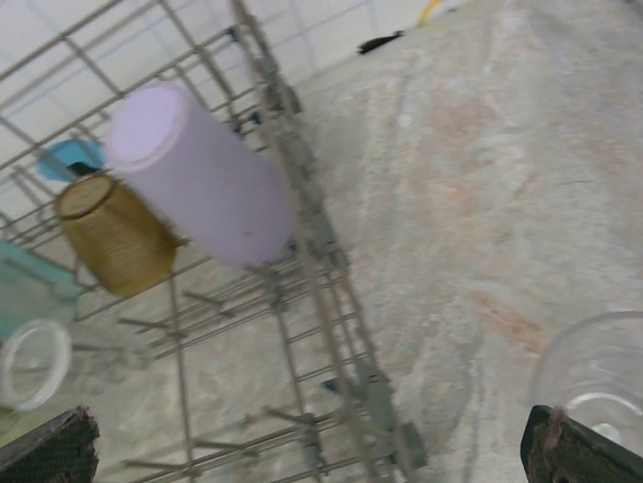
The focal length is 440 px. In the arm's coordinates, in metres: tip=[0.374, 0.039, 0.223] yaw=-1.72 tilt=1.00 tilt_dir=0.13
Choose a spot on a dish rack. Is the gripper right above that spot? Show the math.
Dish rack: pixel (300, 439)
Going straight down, the gripper lands at: (441, 478)
Error right in the picture ≈ -0.093 m
Error up in the picture ≈ 0.026 m
Picture right, in the arm's axes = (cos(yaw), sin(yaw)) = (cos(-1.72), sin(-1.72)) = (-0.149, -0.989)
Picture up, in the arm's axes = (-sin(yaw), cos(yaw)) = (0.989, -0.149)
Move = error right * picture right + error up * picture up = -0.093 * (-0.149, -0.989) + 0.026 * (0.989, -0.149) = (0.040, 0.088) m
New position = tip + move = (0.374, 0.039) + (0.040, 0.088) = (0.414, 0.127) m
Length of the move = sqrt(0.040^2 + 0.088^2) = 0.097 m
Lined up (within 0.02 m)? 0.097 >= 0.02, so no
